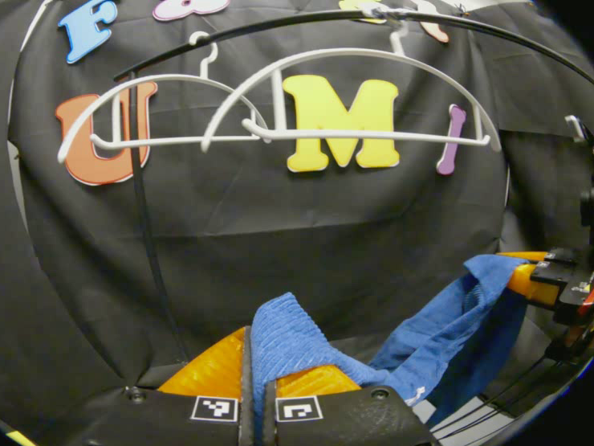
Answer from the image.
What's the camera's distance to the spot at 172,186? A rough figure will do. Tell me briefly.

The scene depth at the spot at 172,186 is 55cm.

I'd like to know which is nearer the camera: the spot at 335,118 or the spot at 207,382. Use a full sentence.

Of the spot at 335,118 and the spot at 207,382, the lower depth value goes to the spot at 207,382.

Which is closer to the camera if you compare the spot at 216,288 and the spot at 303,87? Use a full sentence.

Depth-wise, of the spot at 216,288 and the spot at 303,87, the nearer is the spot at 303,87.

Could you estimate how far the spot at 58,324 is from the camera? A rough figure will do. Use a full sentence.

Looking through the camera, the spot at 58,324 is about 46cm away.

Now find how far the spot at 216,288 is from the spot at 303,87. A rough figure will do. Use a full sentence.

The straight-line distance between the spot at 303,87 and the spot at 216,288 is 64cm.

Tell me the distance between the spot at 335,118 and the spot at 58,324. A rough figure will do. Use a full sentence.

In the real scene, the spot at 335,118 and the spot at 58,324 are separated by 105cm, point to point.

From where this photo was taken, how far away is the spot at 376,92? A rough figure will do. Tell me briefly.

The spot at 376,92 lies at roughly 59cm from the camera.

